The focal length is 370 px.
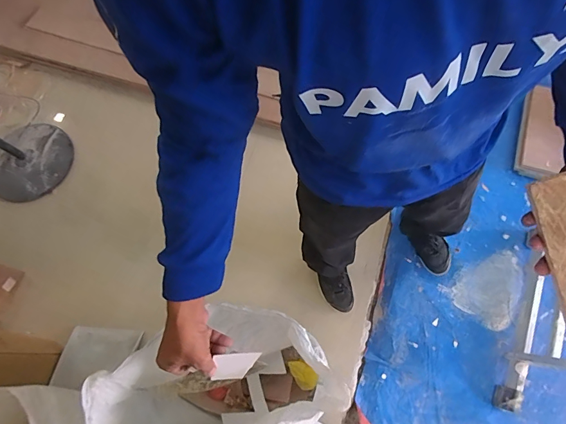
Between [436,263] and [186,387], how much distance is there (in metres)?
1.001

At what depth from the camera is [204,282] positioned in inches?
19.63

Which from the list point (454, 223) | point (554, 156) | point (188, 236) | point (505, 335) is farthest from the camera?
point (554, 156)

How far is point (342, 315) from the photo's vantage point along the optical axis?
1379mm

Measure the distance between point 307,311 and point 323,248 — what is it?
2.161ft

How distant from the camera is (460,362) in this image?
4.136ft

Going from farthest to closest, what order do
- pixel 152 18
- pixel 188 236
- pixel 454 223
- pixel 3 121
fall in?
1. pixel 3 121
2. pixel 454 223
3. pixel 188 236
4. pixel 152 18

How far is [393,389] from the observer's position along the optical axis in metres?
1.258

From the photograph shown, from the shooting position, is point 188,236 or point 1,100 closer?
point 188,236

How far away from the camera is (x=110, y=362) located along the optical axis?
51.81 inches

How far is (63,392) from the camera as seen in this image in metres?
0.705

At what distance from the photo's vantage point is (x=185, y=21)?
239mm

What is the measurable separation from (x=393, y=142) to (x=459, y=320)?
1173 mm

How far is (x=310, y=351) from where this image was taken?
2.009 ft

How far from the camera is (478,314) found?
4.349 ft

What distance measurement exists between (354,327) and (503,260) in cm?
64.0

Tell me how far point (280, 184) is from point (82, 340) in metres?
0.950

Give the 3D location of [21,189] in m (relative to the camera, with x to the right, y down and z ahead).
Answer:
(-1.161, -0.099, 1.727)

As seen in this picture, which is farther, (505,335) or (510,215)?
(510,215)

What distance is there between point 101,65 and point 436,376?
203.8 centimetres

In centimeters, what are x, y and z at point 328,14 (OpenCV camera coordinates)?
(2.8, -11.8, 22.1)

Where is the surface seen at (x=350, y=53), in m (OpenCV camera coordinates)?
(0.045, -0.107, 0.248)

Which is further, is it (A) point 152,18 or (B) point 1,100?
(B) point 1,100
